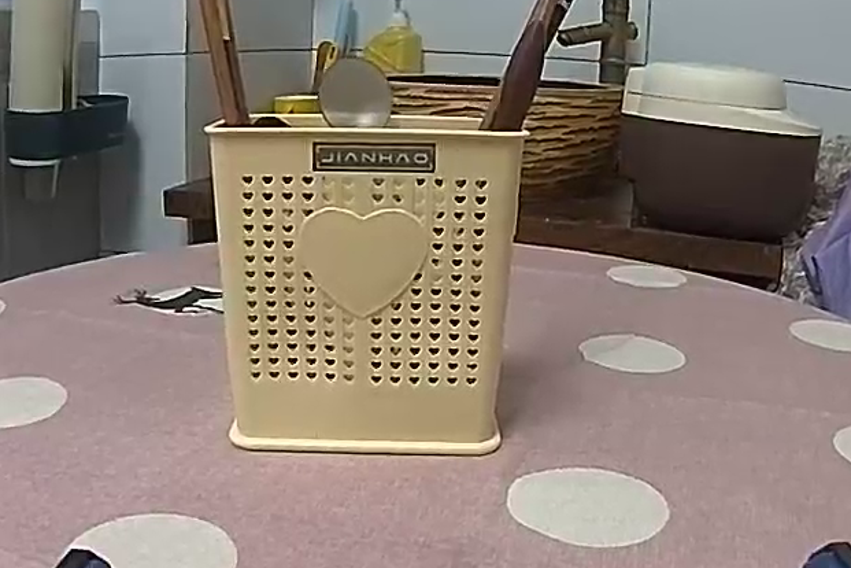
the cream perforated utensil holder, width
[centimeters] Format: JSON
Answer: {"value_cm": 12.8}
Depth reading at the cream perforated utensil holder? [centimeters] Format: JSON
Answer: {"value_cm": 36.3}
